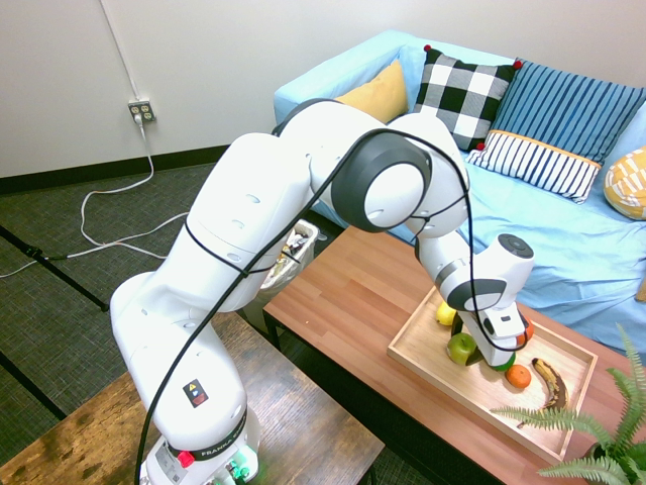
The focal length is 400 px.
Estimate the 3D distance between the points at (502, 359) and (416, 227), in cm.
40.2
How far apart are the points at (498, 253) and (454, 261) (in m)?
0.074
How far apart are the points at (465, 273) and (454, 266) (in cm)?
2.5
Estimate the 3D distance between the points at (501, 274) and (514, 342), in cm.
16.2
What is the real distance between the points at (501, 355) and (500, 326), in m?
0.063
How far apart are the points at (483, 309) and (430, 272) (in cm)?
11.4
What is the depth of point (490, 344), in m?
0.799
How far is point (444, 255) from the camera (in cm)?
73.4
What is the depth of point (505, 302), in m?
0.756
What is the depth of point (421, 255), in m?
0.775
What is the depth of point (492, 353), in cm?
79.4
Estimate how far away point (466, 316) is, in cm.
87.9
